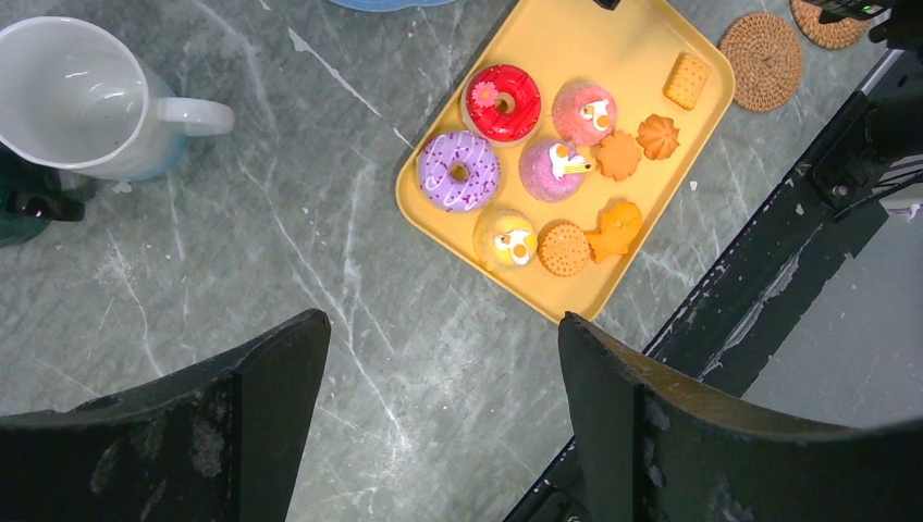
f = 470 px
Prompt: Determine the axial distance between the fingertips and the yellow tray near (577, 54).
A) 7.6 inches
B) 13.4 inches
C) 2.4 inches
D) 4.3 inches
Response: B) 13.4 inches

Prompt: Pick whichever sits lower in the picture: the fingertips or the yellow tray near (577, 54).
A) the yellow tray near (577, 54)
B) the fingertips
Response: B) the fingertips

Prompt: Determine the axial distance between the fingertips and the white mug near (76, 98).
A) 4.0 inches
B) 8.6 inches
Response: B) 8.6 inches

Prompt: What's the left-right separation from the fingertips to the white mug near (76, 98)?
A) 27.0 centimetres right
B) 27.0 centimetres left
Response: B) 27.0 centimetres left

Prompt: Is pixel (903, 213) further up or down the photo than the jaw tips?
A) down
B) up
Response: B) up

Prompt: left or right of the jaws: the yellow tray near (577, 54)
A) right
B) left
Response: A) right

